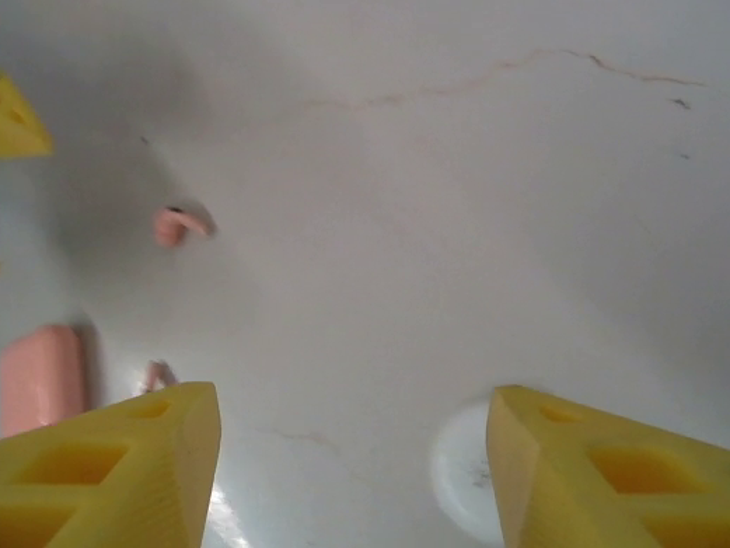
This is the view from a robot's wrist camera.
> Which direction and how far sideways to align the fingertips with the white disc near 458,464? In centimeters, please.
About 3.9 centimeters right, I think.
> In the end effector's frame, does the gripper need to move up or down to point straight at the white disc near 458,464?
It's down.
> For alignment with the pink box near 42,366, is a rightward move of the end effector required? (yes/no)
No.
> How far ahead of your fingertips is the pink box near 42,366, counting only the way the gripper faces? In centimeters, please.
Roughly 13.8 centimeters.
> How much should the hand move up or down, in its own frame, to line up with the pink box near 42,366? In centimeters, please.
Move 11.8 centimeters down.
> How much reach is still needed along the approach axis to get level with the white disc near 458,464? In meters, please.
0.067 meters along the approach axis.
